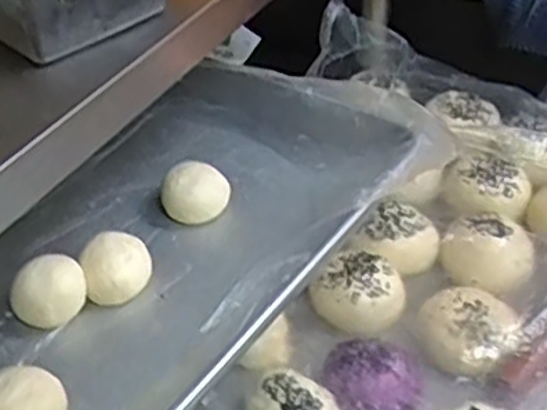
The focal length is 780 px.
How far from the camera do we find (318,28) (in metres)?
1.079

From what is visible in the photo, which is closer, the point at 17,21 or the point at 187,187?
the point at 17,21

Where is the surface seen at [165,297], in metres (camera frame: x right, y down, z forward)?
(-0.081, 0.069, 0.577)

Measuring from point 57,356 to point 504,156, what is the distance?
0.531 m

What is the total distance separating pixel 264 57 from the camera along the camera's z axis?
118.2cm

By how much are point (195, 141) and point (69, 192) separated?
0.130 metres

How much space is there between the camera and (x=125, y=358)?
21.26 inches

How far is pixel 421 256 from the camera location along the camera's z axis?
2.474ft

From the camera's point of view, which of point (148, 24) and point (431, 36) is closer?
point (148, 24)

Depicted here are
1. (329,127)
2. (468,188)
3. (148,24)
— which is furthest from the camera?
(468,188)

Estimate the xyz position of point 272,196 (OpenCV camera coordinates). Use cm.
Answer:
(-0.1, -0.7, 68.2)

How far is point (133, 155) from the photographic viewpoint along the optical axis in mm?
724

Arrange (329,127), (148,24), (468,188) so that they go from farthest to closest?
(468,188) > (329,127) > (148,24)

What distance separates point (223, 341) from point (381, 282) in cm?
22.8

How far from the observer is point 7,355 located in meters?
0.542

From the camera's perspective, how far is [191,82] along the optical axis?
2.501 ft

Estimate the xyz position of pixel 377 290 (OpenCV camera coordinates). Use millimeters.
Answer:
(93, 77, 709)

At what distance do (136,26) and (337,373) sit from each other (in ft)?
1.049

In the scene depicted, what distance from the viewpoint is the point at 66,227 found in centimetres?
65.0

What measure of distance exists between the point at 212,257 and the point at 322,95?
0.635ft

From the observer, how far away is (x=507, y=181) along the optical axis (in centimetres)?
83.0

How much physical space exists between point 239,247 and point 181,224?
0.060 meters

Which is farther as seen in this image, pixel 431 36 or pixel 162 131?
pixel 431 36
